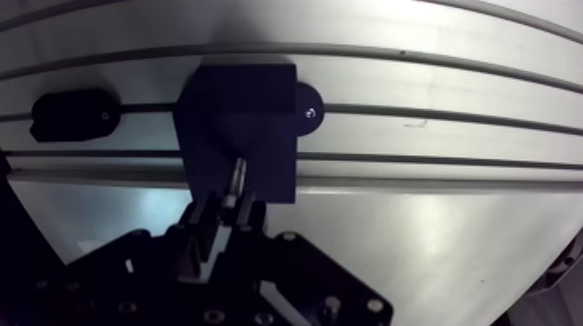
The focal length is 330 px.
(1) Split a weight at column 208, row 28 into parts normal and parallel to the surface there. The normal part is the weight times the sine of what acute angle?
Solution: about 90 deg
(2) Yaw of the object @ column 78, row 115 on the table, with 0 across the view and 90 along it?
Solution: about 3 deg
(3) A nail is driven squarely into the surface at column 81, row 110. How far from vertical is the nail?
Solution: about 21 deg
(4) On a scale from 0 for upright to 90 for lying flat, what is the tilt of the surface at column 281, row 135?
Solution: about 88 deg
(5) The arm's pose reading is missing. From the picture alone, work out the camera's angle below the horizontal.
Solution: about 53 deg
